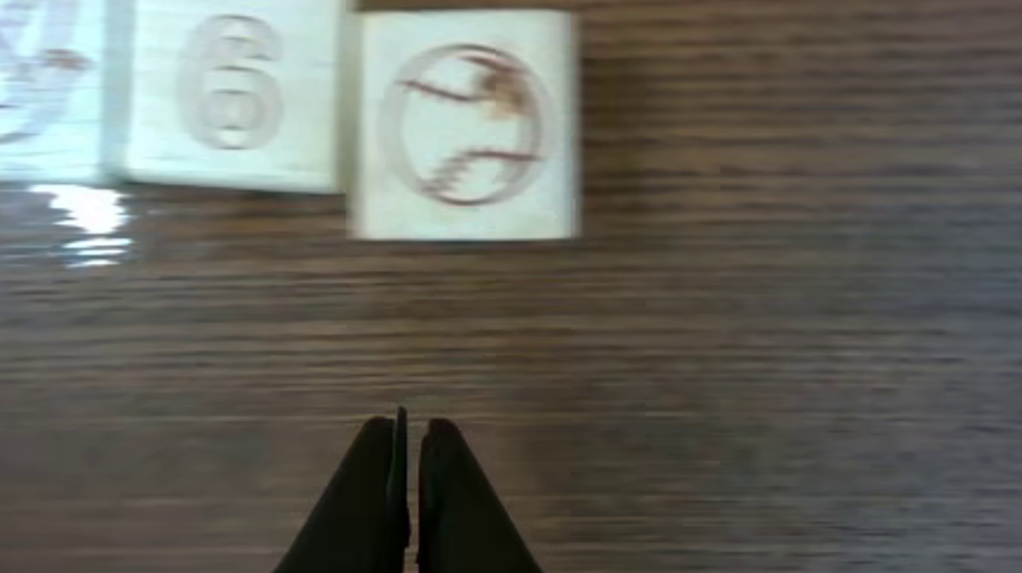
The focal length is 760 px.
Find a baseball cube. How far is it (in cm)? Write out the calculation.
Position in the image: (471, 71)
Endpoints: (464, 12), (464, 239)
Apparent span = 239 − 12 = 227 px
True span ≈ 3.0 cm
Distance from the camera = focal length × true span ÷ apparent span = 760 × 3.0 ÷ 227 = 10.0 cm
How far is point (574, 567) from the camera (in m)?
0.132
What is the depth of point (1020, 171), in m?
0.127
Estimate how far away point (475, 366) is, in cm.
13.2
